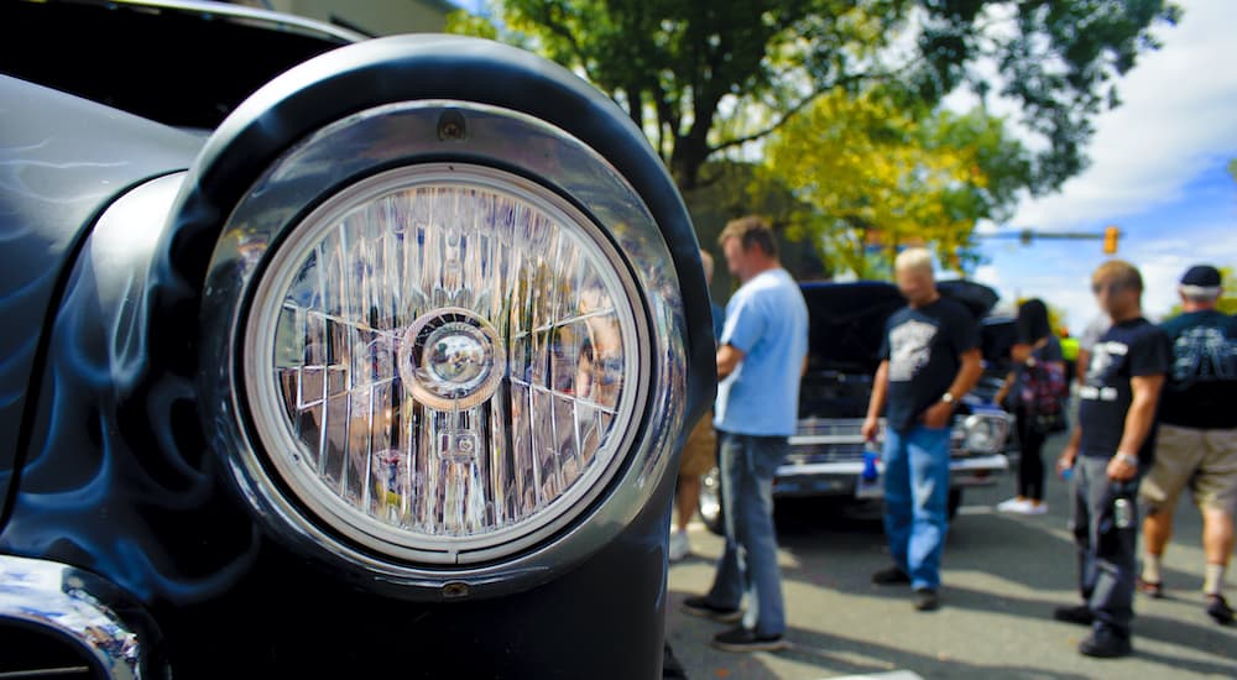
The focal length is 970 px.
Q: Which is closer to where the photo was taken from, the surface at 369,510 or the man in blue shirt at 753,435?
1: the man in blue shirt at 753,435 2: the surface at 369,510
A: 2
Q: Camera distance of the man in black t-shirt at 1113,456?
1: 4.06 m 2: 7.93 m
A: 1
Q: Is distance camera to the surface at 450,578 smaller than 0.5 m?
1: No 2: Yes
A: 1
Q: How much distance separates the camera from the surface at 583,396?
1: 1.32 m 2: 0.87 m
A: 1
